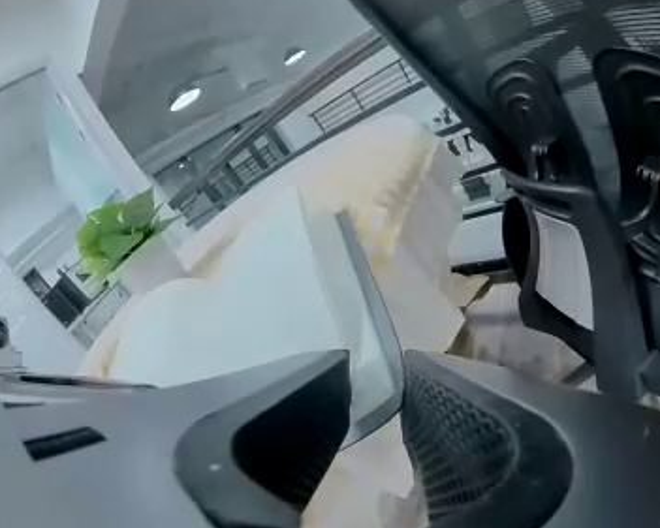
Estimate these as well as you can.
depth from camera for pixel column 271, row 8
124 inches
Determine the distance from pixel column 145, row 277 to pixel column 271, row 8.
183 inches
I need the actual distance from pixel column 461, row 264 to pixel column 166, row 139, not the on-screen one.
193 inches
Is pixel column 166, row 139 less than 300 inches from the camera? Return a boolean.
true
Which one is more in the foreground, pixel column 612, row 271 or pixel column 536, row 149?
pixel column 612, row 271
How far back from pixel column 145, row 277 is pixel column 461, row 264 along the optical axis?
25 inches
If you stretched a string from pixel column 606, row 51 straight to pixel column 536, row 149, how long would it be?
7 inches
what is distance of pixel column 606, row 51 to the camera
4 inches
